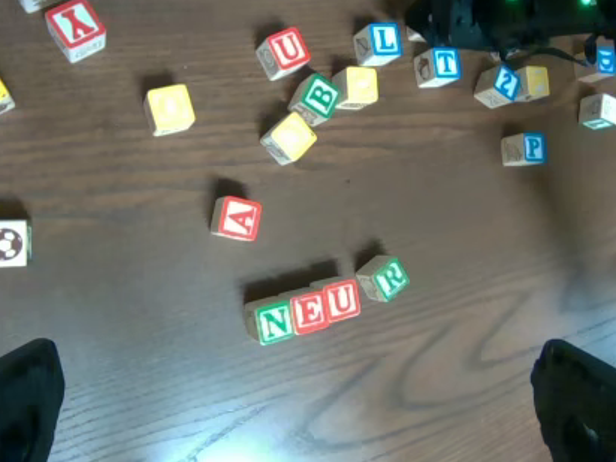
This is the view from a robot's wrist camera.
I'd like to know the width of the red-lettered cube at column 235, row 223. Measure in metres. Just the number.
0.036
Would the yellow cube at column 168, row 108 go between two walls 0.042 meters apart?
Yes
